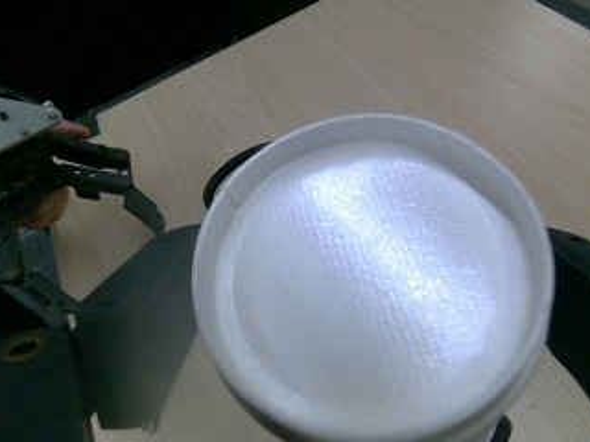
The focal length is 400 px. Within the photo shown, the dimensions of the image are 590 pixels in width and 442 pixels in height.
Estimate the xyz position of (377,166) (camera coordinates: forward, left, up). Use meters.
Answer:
(0.088, -0.018, 0.012)

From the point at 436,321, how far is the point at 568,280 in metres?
0.03

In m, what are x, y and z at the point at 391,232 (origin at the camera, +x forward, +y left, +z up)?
(0.081, -0.020, -0.002)

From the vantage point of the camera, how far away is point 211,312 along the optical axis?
0.08 meters

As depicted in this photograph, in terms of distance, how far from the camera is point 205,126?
45.9 cm

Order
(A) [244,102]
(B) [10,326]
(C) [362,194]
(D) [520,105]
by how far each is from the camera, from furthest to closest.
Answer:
(B) [10,326] > (A) [244,102] > (D) [520,105] > (C) [362,194]

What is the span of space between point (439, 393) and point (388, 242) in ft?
0.10

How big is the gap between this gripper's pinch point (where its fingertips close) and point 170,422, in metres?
0.27

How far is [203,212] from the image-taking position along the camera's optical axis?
0.40 m

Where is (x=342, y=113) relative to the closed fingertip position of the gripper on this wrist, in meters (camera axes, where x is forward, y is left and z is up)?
(0.311, -0.033, 0.121)

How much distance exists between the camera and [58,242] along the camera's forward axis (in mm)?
419

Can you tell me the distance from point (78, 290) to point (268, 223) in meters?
0.36

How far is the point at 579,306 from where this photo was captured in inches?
2.78

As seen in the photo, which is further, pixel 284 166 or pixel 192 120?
pixel 192 120

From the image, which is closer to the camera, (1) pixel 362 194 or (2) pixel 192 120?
(1) pixel 362 194

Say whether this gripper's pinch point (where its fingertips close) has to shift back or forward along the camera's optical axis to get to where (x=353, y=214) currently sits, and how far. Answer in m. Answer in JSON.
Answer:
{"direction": "back", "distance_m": 0.027}

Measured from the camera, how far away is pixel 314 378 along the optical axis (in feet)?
0.23

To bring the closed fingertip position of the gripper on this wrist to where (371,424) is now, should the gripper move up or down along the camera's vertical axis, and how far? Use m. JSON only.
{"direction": "down", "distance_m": 0.026}

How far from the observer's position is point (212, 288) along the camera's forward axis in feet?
0.27

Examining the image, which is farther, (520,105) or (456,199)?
(520,105)

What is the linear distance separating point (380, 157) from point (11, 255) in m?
0.27

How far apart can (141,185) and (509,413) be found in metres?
0.39

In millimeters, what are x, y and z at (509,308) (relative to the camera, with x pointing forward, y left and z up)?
(70, -39, -16)

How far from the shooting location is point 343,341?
0.235 ft

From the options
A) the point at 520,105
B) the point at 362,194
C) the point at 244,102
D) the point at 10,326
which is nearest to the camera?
the point at 362,194

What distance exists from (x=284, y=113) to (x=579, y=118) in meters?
0.29

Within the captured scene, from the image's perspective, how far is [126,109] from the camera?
0.51 metres
